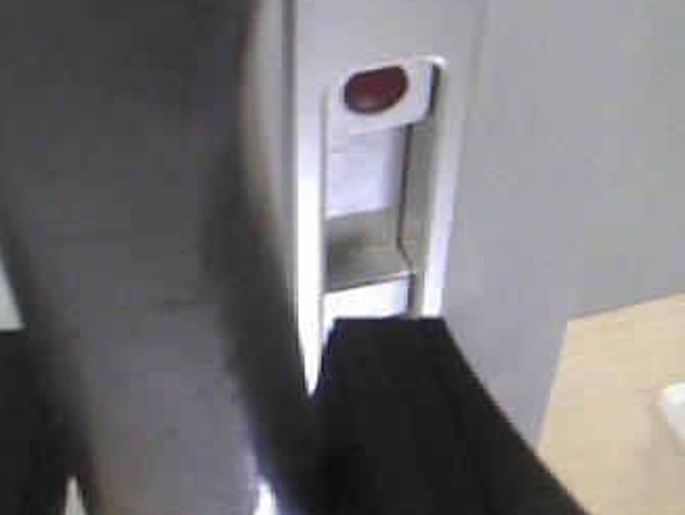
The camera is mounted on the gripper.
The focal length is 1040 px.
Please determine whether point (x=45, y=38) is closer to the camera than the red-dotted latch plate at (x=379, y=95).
Yep
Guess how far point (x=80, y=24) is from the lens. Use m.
0.061
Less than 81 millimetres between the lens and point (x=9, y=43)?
Yep
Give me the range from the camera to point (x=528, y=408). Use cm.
21.5
